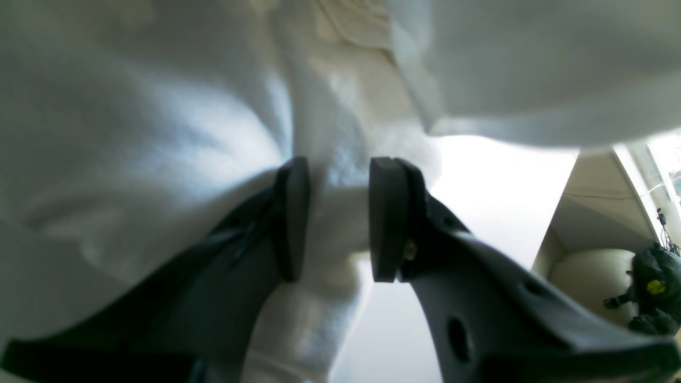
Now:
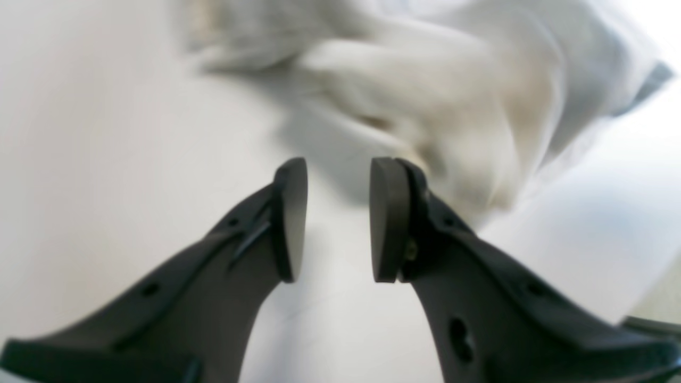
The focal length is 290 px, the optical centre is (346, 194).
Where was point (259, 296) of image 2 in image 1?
on the gripper
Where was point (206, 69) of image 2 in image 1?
out of view
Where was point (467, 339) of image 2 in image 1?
on the gripper
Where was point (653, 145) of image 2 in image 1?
[497, 190]
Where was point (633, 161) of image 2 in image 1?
[482, 212]
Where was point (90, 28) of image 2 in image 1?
out of view
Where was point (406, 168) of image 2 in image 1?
on the gripper
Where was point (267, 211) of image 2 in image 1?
on the gripper
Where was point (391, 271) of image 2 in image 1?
on the gripper
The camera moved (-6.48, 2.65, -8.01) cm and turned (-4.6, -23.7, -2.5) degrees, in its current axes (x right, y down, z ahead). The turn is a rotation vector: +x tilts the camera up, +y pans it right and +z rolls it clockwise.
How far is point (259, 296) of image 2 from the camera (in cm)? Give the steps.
In image 1: it moves with the camera, so can't triangulate
Depth ≈ 9.0 cm
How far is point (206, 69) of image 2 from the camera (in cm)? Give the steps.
In image 1: out of view, so can't triangulate
Depth ≈ 16.7 cm
